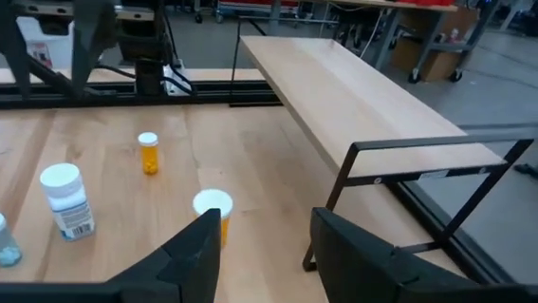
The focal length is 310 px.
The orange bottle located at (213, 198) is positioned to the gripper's left.
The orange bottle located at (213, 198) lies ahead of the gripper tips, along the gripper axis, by 0.216 meters.
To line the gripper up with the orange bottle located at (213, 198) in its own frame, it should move 0.035 meters to the left and 0.100 meters down.
